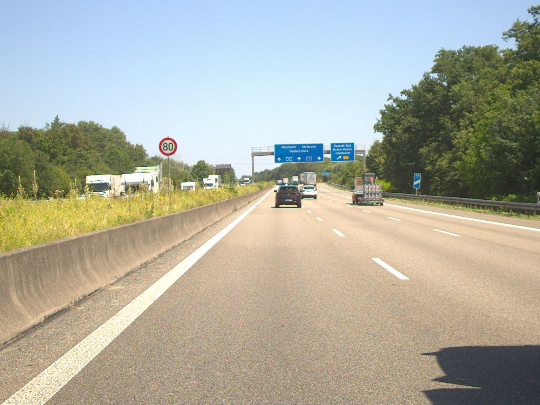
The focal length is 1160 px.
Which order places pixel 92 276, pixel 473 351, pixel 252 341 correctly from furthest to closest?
pixel 92 276 → pixel 252 341 → pixel 473 351

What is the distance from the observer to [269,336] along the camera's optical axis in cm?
1231

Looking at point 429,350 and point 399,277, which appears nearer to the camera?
point 429,350

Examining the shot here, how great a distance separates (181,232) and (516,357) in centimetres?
2091

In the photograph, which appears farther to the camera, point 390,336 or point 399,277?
point 399,277

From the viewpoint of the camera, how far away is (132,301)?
16287mm

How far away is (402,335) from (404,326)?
3.24ft

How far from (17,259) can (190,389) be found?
13.2 ft

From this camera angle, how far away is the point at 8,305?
11.7 meters

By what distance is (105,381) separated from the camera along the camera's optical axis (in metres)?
9.25

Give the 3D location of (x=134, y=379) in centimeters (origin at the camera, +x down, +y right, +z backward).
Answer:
(144, -110, -944)

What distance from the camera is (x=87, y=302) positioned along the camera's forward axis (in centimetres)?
1511

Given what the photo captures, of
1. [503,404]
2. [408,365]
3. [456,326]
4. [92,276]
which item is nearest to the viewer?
[503,404]

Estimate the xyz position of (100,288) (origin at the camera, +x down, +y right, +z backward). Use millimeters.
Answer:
(1222, -2420, -16518)

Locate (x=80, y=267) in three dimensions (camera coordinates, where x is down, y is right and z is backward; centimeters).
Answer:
(88, -258, -1579)

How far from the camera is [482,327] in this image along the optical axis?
13.0 meters

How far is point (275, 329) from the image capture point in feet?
42.4

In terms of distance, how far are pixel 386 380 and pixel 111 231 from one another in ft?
38.8

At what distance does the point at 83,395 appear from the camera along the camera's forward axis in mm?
8784

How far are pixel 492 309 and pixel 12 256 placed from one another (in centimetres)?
620

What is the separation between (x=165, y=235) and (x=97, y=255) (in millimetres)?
9868

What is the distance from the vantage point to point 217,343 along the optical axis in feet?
38.4

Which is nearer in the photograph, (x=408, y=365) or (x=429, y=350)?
(x=408, y=365)
